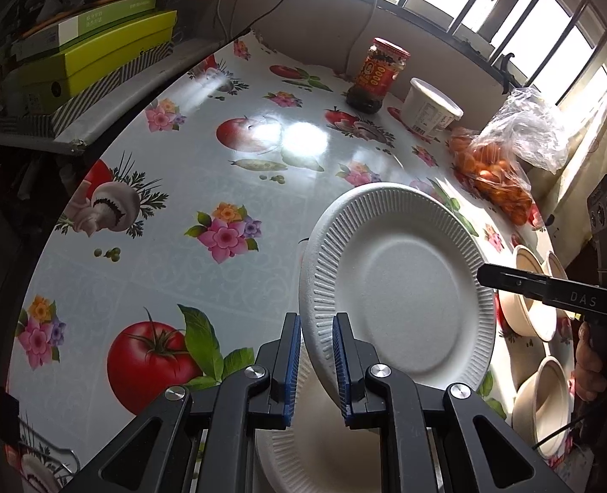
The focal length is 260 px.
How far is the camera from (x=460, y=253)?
0.19 metres

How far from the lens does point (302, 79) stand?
42.2 cm

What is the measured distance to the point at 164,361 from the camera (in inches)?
5.58

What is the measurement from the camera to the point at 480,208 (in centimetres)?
37.3

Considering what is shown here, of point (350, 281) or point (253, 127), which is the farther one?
point (253, 127)

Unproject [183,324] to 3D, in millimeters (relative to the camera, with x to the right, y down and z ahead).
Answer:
(-82, 52, 159)

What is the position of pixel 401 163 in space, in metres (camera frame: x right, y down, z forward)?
(0.141, -0.122, 0.348)

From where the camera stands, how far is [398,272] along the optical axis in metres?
0.17

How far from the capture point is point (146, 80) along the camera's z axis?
0.31 metres

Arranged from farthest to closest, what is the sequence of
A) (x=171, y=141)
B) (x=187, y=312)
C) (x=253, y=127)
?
(x=253, y=127)
(x=171, y=141)
(x=187, y=312)

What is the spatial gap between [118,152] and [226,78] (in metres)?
0.23

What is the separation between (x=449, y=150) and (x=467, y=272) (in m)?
0.39

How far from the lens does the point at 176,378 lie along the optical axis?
138mm

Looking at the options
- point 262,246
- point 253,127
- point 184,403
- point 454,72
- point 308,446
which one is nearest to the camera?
point 184,403

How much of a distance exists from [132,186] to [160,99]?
5.03 inches

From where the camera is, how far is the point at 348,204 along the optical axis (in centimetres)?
15.8

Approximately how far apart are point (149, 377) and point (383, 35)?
72.6cm

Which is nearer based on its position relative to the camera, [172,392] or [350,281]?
[172,392]

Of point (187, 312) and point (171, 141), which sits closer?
point (187, 312)

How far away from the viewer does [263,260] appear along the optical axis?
20.3 centimetres

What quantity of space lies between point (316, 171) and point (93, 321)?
0.25 m

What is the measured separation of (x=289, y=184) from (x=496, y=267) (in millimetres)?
203

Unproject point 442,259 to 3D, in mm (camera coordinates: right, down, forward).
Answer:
(112, 9, 189)
